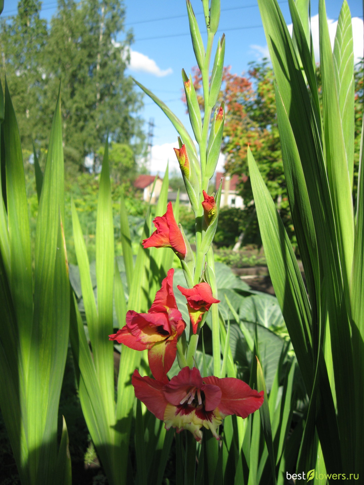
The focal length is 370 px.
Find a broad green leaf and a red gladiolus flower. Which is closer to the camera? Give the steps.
Broad green leaf: pixel (291, 302), depth ≈ 33.1 cm
Red gladiolus flower: pixel (196, 400), depth ≈ 26.8 cm
Comparison: 26.8 < 33.1
Answer: red gladiolus flower
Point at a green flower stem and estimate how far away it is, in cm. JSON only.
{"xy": [206, 99], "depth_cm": 29.8}
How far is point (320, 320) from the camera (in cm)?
30.3
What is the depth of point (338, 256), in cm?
29.0
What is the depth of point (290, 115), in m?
0.31
